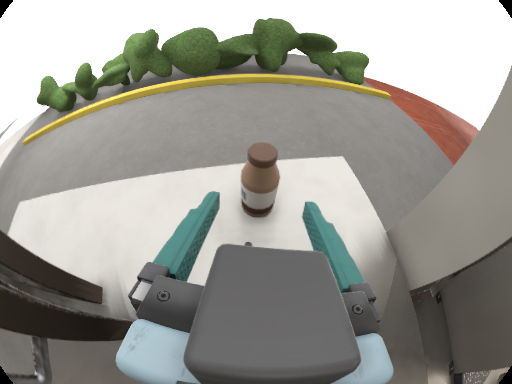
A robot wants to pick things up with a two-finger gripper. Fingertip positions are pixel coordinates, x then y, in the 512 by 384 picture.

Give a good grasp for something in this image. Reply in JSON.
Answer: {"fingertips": [[233, 185], [289, 164]]}

